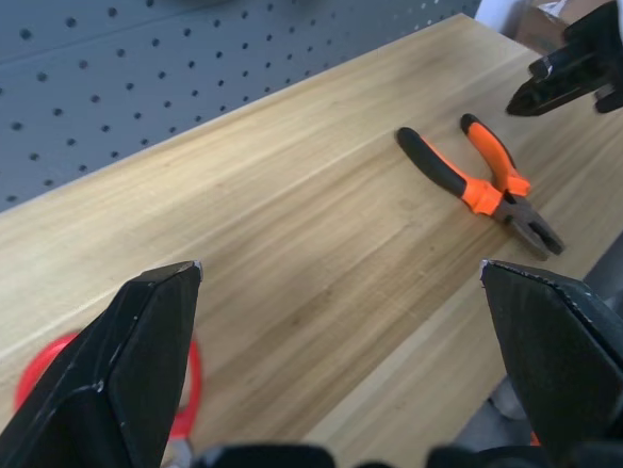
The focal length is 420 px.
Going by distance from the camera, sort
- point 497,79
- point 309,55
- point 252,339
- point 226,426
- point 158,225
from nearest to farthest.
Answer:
point 226,426, point 252,339, point 158,225, point 309,55, point 497,79

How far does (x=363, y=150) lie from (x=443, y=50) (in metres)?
0.205

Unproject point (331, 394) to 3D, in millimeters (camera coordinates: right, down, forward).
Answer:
(11, 90, 233)

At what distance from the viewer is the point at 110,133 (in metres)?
0.295

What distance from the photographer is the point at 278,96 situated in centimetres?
38.3

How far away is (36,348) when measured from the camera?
8.92 inches

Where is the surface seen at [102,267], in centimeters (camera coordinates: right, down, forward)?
(-13.1, 2.1, 26.1)

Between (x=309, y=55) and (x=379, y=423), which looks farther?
(x=309, y=55)

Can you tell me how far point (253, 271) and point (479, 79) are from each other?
1.080 feet

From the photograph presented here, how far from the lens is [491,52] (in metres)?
0.478

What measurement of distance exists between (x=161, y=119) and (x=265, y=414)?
8.85 inches

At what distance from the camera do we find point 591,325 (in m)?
0.069

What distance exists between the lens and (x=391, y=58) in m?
0.446

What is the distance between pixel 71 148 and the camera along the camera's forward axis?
282 mm

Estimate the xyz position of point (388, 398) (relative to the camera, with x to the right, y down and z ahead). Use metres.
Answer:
(0.043, 0.092, 0.235)

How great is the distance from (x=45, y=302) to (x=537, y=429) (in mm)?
257

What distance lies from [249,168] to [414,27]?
0.290 metres

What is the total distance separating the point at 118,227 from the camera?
0.280m

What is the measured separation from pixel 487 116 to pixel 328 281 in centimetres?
24.8

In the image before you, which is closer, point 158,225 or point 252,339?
point 252,339

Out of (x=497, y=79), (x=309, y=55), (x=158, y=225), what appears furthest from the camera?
(x=497, y=79)

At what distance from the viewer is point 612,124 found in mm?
413

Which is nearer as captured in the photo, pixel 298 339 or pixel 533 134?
pixel 298 339
